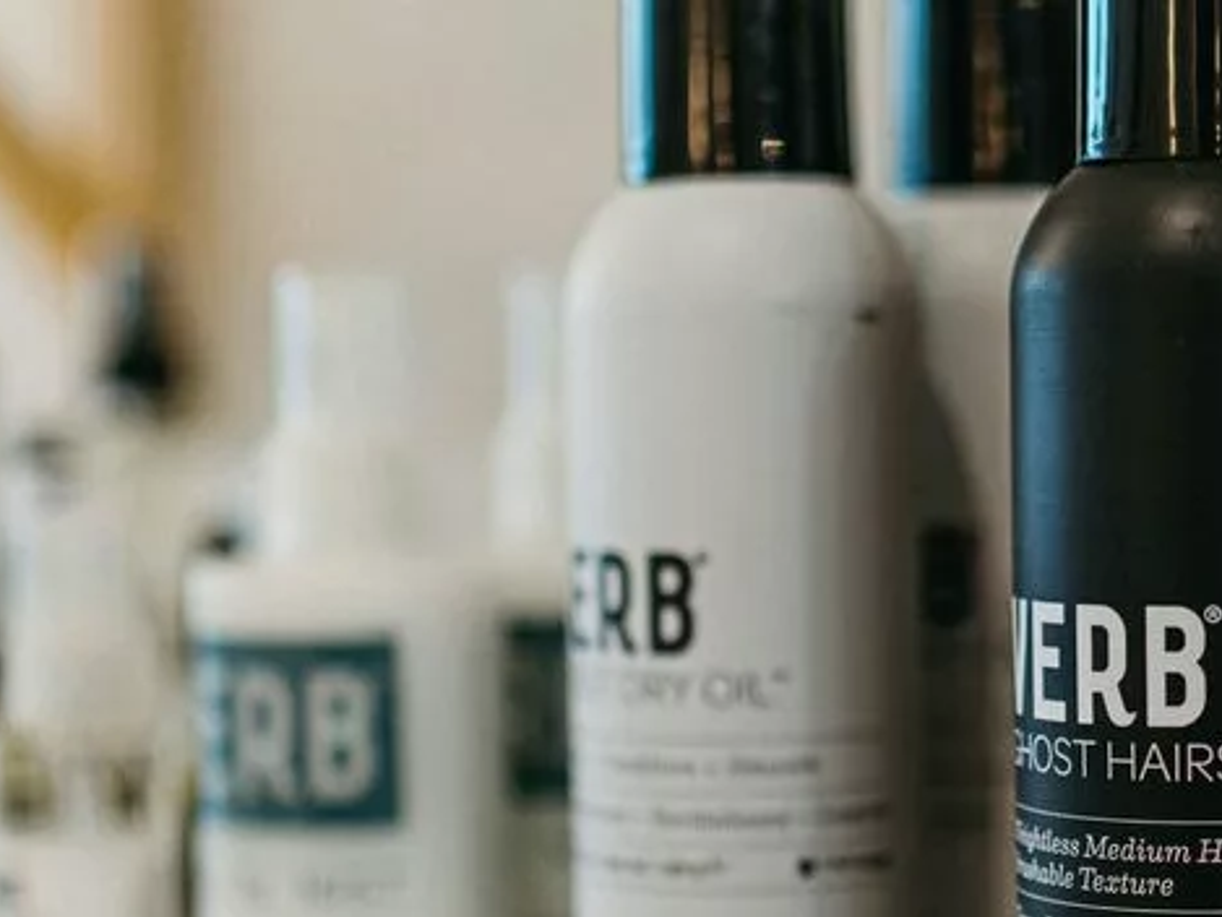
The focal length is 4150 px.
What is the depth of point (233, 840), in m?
0.716
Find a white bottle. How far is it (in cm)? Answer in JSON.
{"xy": [347, 803], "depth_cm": 71.3}
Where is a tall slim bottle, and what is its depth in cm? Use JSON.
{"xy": [540, 704], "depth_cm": 74.8}
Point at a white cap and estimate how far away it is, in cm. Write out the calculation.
Pixel: (342, 415)
Opposite edges: (334, 553), (345, 274)
Size in pixels = sqrt((345 - 334)^2 + (553 - 274)^2) = 279 px
True size: about 4.9 cm
Depth = focal length * true size / size in pixels = 4150 * 4.9 / 279 = 72.9 cm
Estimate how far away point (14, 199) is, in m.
0.996
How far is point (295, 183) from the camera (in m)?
0.943
